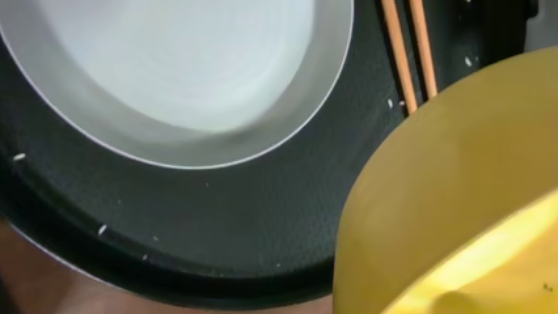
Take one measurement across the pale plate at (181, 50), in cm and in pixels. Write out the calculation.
True size: about 17.5 cm
Opposite edges: (17, 64), (342, 64)
Size in pixels = 342 - 17 = 325 px
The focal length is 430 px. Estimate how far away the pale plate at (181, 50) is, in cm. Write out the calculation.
Distance from the camera = focal length * true size / size in pixels = 430 * 17.5 / 325 = 23.2 cm
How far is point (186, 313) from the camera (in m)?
0.307
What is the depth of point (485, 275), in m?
0.146
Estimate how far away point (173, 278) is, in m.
0.287
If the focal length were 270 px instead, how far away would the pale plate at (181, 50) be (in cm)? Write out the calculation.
Distance from the camera = focal length * true size / size in pixels = 270 * 17.5 / 325 = 14.5 cm
